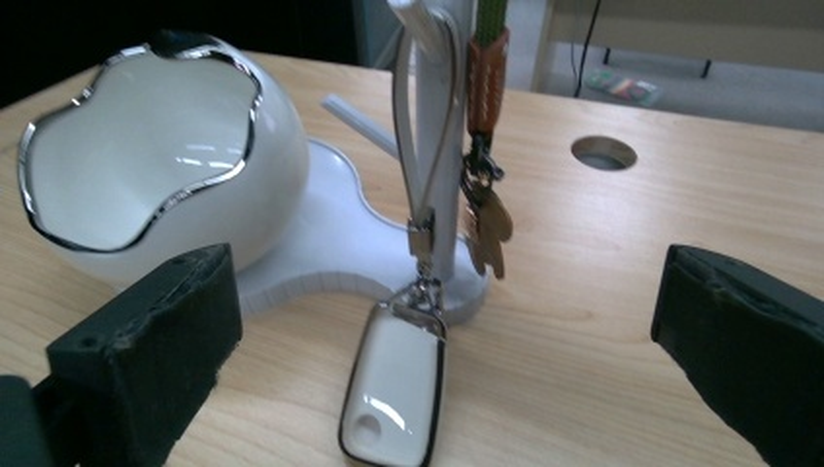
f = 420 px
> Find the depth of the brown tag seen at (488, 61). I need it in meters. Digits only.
0.143
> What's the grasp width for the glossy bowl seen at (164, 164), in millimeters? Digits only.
118
